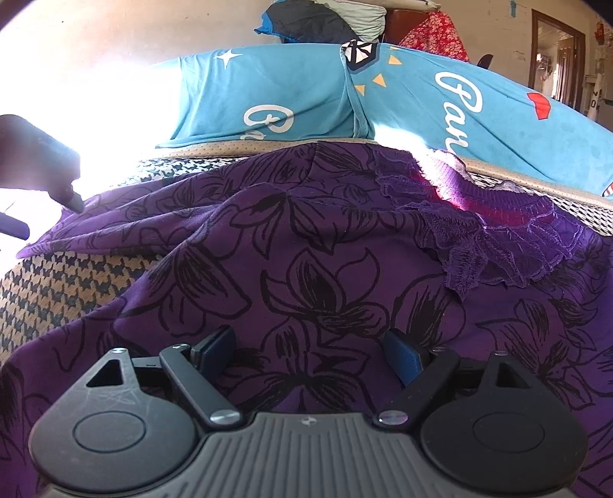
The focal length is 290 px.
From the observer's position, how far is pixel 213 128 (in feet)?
1.30

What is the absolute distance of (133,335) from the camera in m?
0.14

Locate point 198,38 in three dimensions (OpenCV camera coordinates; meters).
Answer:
(-0.455, -0.940, 0.836)

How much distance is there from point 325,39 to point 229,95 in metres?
0.91

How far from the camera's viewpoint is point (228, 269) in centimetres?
16.9

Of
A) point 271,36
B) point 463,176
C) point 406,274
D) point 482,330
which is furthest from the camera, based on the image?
point 271,36

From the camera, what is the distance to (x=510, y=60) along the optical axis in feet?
4.41

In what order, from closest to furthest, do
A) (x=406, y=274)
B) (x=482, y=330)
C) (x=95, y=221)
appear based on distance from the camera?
(x=482, y=330) < (x=406, y=274) < (x=95, y=221)

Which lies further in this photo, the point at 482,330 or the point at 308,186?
the point at 308,186

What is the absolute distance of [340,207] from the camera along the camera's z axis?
7.76 inches

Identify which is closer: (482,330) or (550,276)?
(482,330)

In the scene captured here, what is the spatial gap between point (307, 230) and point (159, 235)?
12.2cm

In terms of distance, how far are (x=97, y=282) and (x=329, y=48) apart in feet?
1.41

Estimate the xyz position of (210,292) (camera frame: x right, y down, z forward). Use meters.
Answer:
(-0.058, 0.016, 0.162)

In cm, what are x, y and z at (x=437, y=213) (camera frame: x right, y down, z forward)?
(10.6, -4.3, 21.5)

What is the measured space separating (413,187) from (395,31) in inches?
45.44

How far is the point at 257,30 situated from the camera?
2.882ft

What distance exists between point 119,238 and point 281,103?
301 mm

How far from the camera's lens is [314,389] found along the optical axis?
123mm

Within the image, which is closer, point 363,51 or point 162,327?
point 162,327

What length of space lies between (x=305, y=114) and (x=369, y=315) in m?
0.34

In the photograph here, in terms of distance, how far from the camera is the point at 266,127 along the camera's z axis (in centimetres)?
39.2

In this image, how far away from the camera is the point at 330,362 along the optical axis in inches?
5.37
